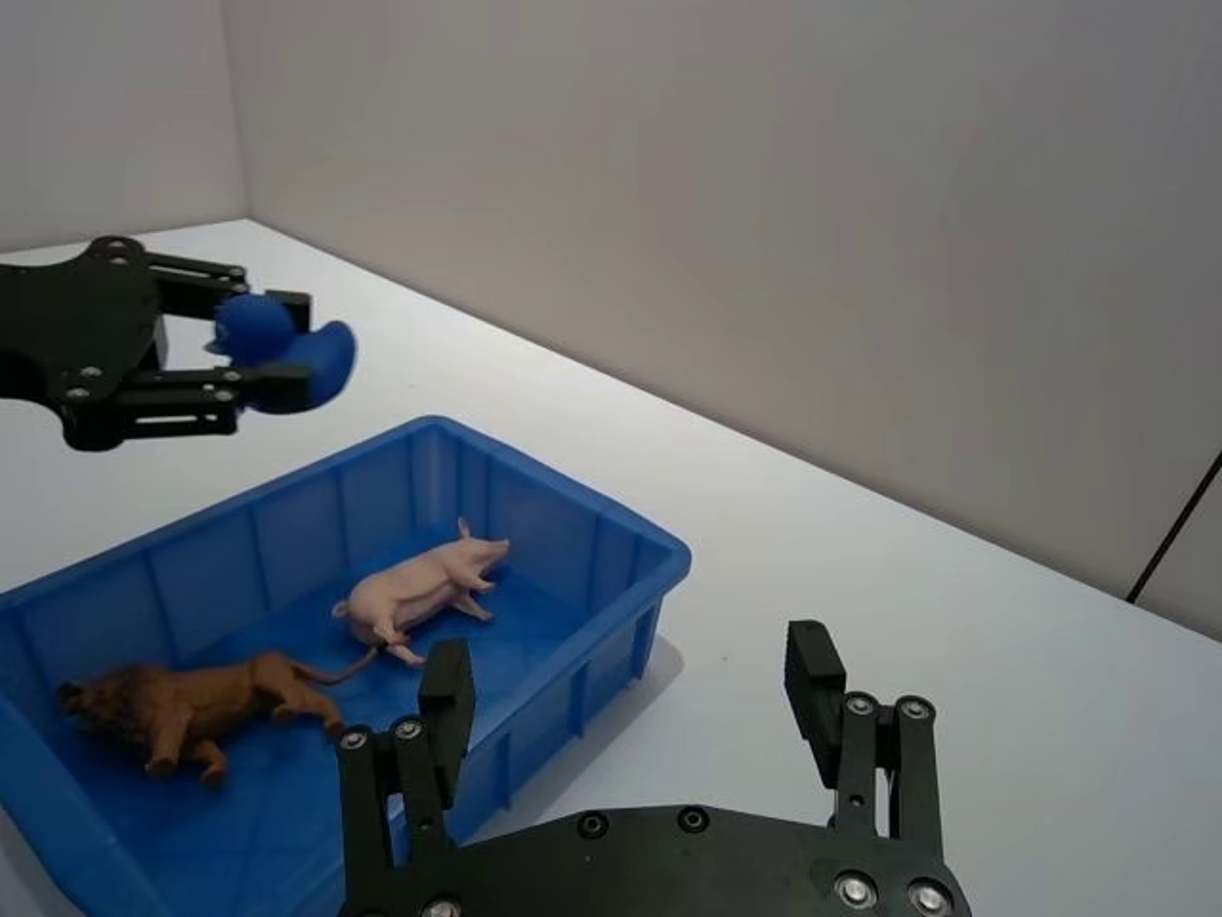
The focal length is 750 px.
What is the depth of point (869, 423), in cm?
53.0
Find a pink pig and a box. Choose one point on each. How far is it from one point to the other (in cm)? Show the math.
Pink pig: pixel (401, 597), depth ≈ 35.8 cm
Box: pixel (239, 581), depth ≈ 34.8 cm
Gap across the image ≈ 7.4 cm
Depth gap = 35.8 − 34.8 = 1.0 cm
Distance = √(gap across the image² + depth gap²) = √(7.4² + 1.0²) = 7.5 cm
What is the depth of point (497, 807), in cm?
29.8
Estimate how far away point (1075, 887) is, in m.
0.30
